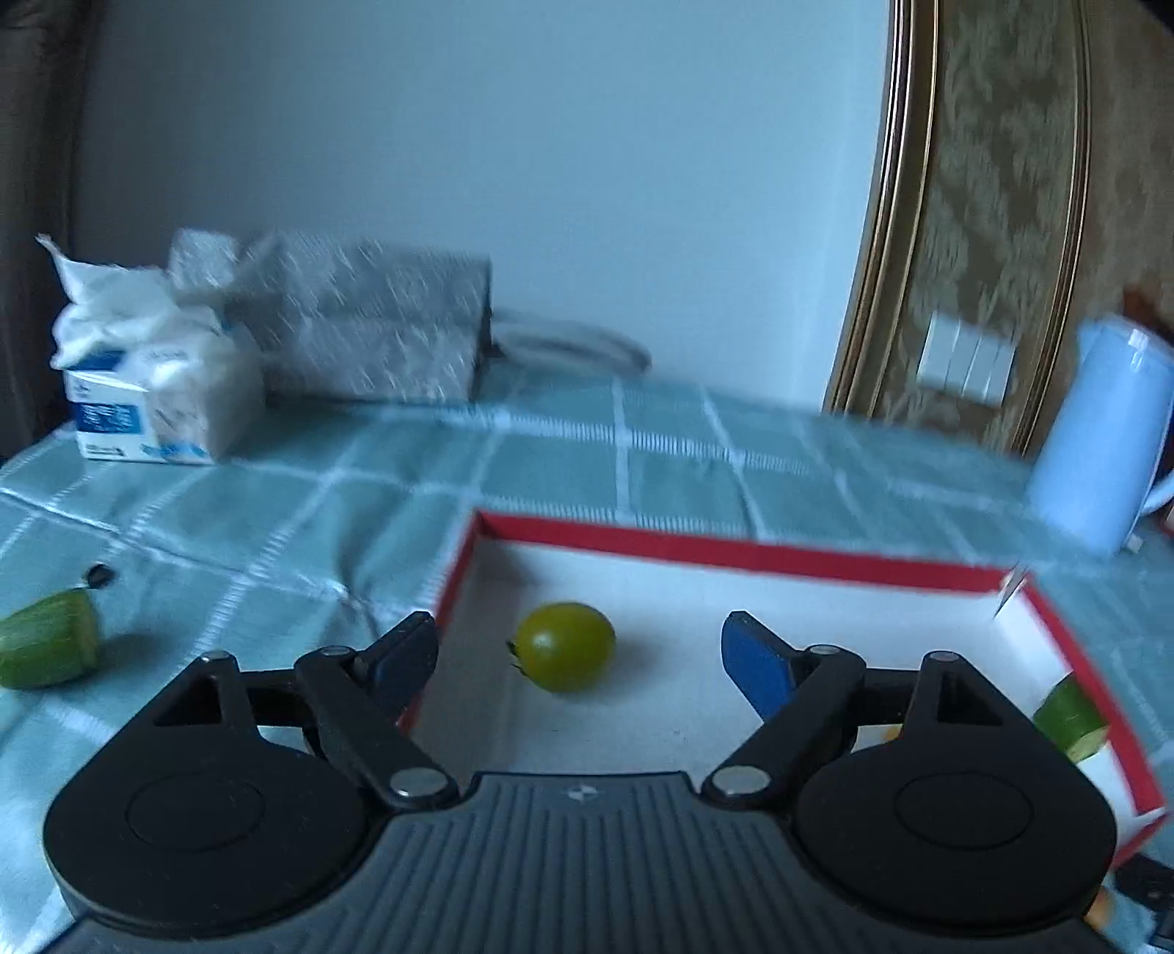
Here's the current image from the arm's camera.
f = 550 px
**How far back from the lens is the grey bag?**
around 39.9 centimetres

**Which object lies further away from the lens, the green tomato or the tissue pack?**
the tissue pack

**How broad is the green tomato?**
around 3.6 centimetres

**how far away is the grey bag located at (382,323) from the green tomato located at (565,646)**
around 32.1 centimetres

